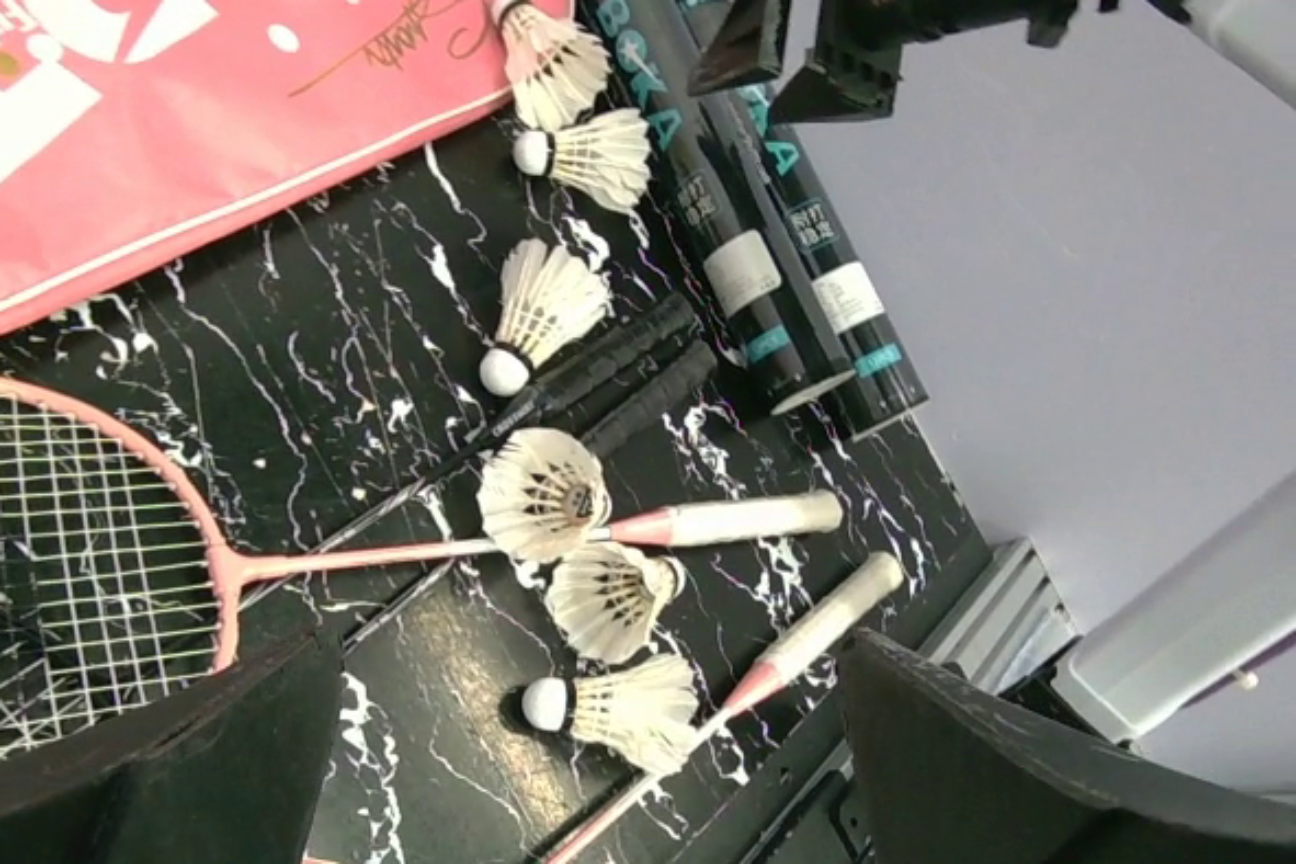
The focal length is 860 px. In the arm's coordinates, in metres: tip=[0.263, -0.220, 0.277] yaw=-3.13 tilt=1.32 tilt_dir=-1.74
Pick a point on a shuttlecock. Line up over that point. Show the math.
Shuttlecock: pixel (634, 711)
Spot straight below the gripper: (219, 783)
Gap right in the image ≈ 0.188 m
Gap up in the image ≈ 0.046 m
Image right, in the arm's axes = (cos(yaw), sin(yaw)) = (cos(-3.13), sin(-3.13)) = (-1.000, -0.012)
Image up, in the arm's axes = (-sin(yaw), cos(yaw)) = (0.012, -1.000)
Move = gap right × image right + gap up × image up = 0.188 × (-1.000, -0.012) + 0.046 × (0.012, -1.000) = (-0.187, -0.048) m
Target = tip + move = (0.263, -0.220) + (-0.187, -0.048) = (0.076, -0.268) m
Length of the move = √((-0.187)² + (-0.048)²) = 0.193 m
Already lined up (within 0.02 m)? 0.193 ≥ 0.02, so no
